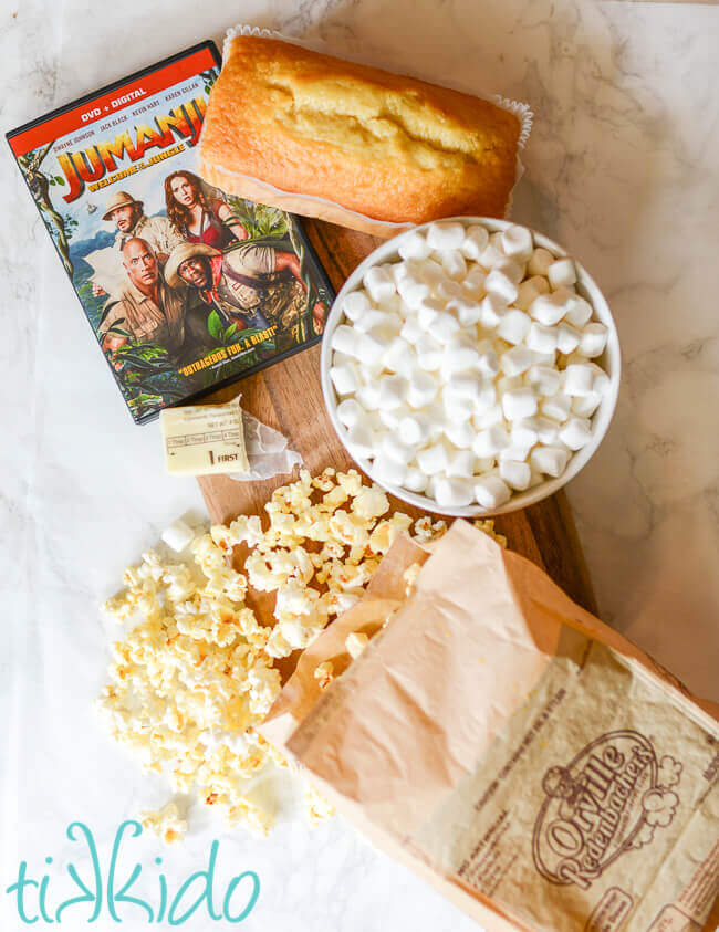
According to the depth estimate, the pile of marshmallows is twenty-one inches from the camera.
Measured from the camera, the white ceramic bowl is twenty-three inches away.
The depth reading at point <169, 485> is twenty-eight inches.
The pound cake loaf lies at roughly twenty-two inches from the camera.
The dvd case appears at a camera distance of twenty-five inches.
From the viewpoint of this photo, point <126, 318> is twenty-five inches away.
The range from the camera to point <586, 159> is twenty-six inches.
